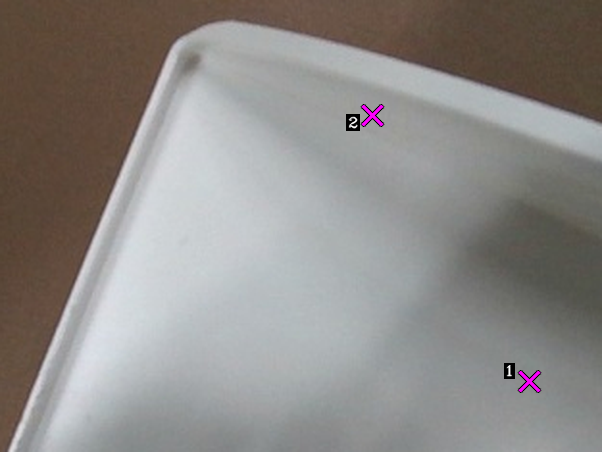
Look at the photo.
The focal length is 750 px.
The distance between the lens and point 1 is 20.6 cm.
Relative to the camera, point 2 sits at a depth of 15.3 cm.
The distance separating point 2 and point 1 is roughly 9.8 cm.
